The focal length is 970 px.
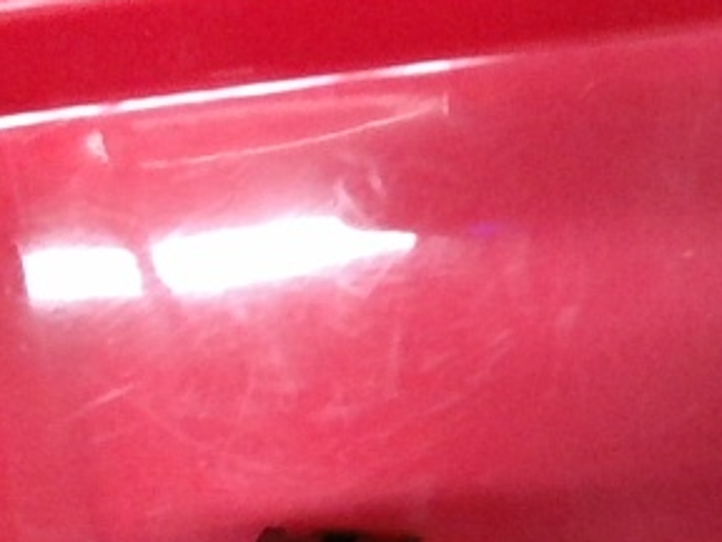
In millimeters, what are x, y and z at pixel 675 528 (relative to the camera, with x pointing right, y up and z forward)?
(56, -46, 170)

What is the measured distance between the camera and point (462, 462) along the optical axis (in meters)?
0.17

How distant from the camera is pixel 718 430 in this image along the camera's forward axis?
0.17 metres

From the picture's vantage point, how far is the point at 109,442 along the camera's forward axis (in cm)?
18.7

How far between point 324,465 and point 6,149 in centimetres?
8.4

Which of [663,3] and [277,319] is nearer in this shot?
[663,3]

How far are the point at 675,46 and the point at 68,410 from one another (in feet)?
0.42

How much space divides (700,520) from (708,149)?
0.07 metres

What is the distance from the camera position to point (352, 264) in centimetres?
17.6

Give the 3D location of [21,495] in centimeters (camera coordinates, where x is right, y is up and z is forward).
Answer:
(-6.6, -4.4, 19.1)

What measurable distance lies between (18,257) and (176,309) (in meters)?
0.03

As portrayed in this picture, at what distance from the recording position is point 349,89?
0.568 ft

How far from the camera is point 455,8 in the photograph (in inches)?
6.10

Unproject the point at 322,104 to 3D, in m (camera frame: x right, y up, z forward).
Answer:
(-0.007, 0.029, 0.174)

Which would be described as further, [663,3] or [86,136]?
[86,136]

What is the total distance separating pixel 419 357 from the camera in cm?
17.5

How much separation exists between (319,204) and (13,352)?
0.07 meters

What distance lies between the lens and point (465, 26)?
16.0 cm

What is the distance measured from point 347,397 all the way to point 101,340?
0.05 metres

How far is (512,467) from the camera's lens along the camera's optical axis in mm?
174
